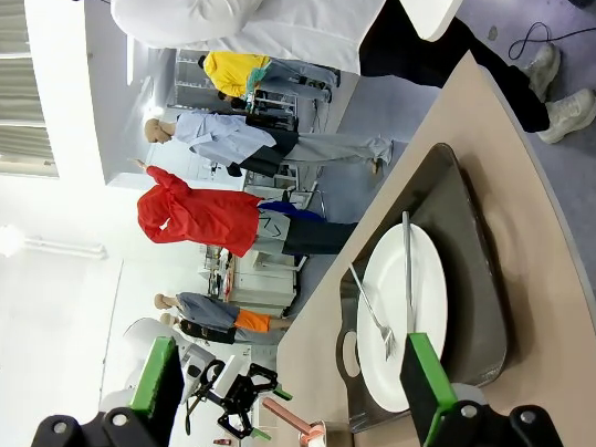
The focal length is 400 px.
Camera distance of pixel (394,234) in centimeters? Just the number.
57.4

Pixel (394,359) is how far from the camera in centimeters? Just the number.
53.0

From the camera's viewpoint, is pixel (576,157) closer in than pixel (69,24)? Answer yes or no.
Yes.

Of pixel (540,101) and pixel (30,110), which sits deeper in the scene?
pixel (30,110)

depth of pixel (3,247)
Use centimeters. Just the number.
331.7

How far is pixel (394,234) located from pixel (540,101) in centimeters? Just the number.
98.7

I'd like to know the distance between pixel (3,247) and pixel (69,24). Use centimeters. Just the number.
228.3

